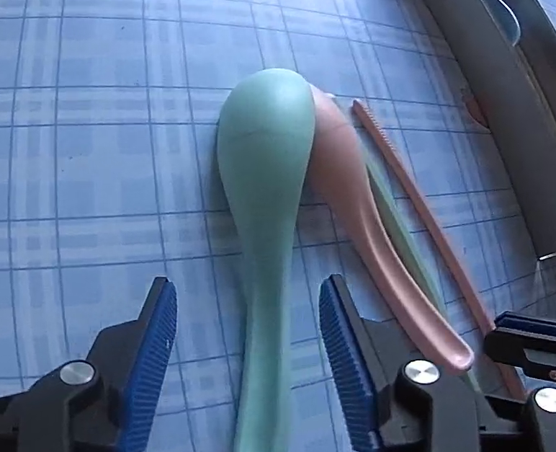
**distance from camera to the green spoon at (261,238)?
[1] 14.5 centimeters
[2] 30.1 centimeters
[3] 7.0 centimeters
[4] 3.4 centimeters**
1

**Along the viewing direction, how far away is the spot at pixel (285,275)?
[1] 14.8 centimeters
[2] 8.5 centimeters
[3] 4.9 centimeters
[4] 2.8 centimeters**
1

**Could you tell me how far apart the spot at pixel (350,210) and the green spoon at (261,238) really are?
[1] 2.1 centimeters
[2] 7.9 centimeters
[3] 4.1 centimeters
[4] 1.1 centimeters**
3

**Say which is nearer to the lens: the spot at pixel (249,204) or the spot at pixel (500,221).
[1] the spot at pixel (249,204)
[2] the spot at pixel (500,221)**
1

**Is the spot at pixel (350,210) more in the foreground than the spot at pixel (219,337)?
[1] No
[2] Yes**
1

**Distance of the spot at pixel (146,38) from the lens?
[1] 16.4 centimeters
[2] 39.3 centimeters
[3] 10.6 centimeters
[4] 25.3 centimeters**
1

